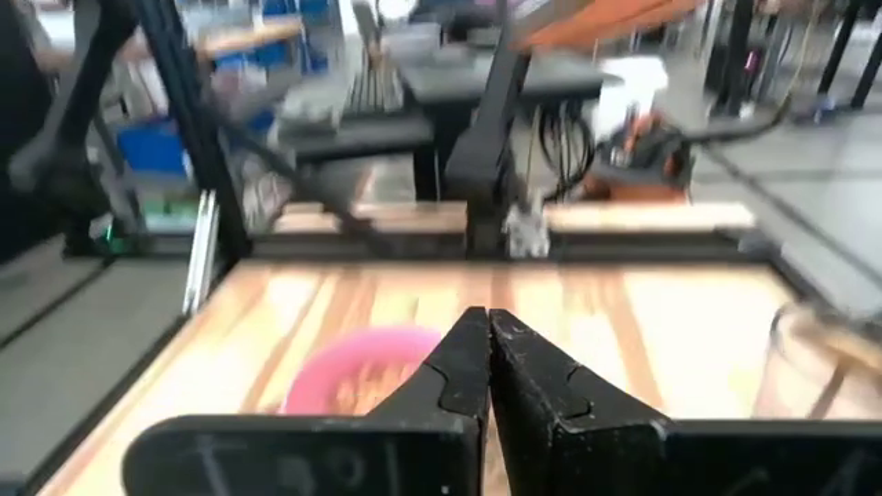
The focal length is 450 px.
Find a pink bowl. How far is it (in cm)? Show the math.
Position in the image: (396, 345)
Endpoints: (282, 405), (420, 328)
Size in the image = √((420 − 282)² + (405 − 328)²) = 158 px
Actual size ≈ 13.4 cm
Depth = focal length × actual size ÷ size in the image = 450 × 13.4 ÷ 158 = 38.2 cm
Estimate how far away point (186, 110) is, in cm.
53.3
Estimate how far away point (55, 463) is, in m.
0.39
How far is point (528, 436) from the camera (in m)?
0.07
